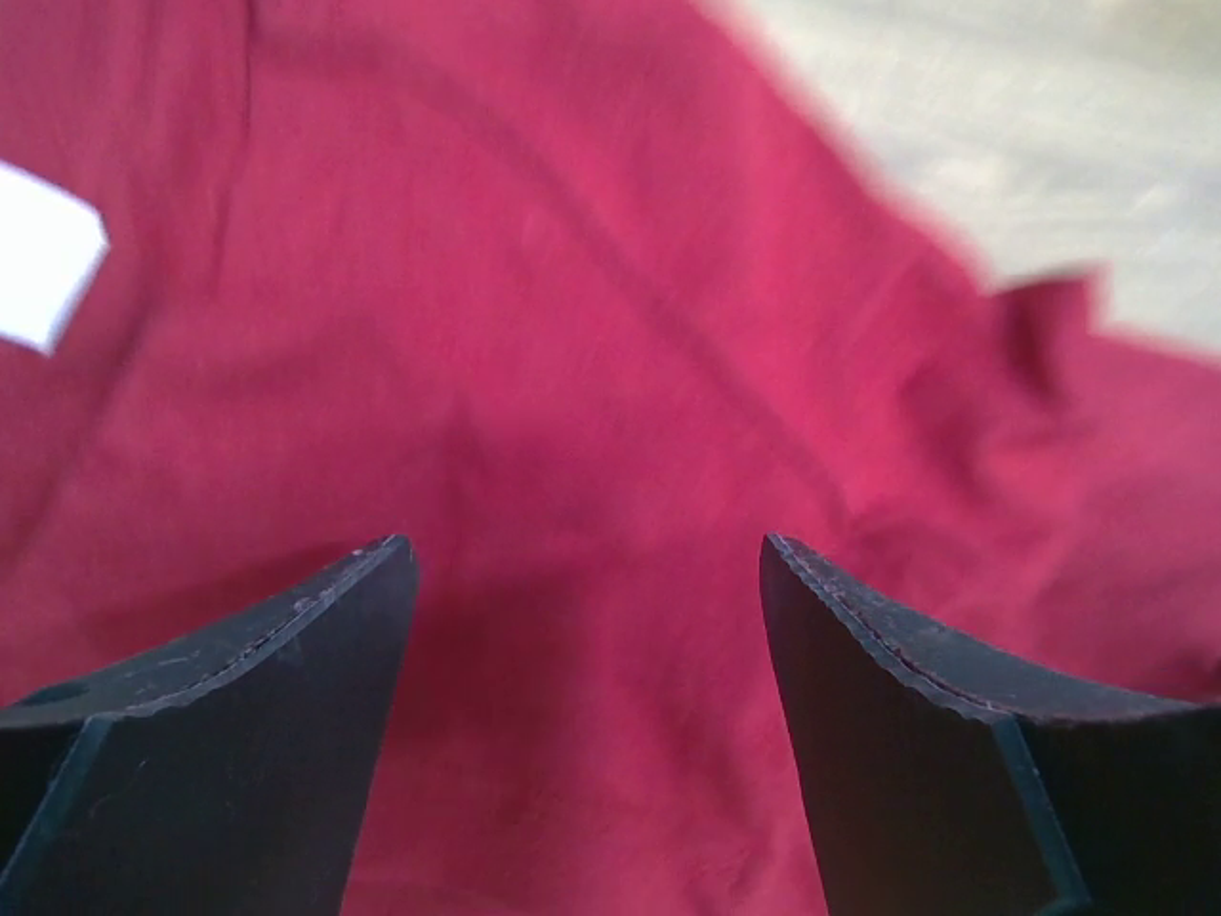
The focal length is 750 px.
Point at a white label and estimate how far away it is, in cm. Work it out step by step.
Position in the image: (52, 237)
Edges: (54, 186), (54, 348)
Size in pixels = 348 - 186 = 162 px
True size ≈ 3.2 cm
Distance from the camera = focal length · true size / size in pixels = 750 · 3.2 / 162 = 14.8 cm
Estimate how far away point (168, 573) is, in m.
0.15
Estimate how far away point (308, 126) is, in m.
0.16
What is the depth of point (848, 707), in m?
0.10
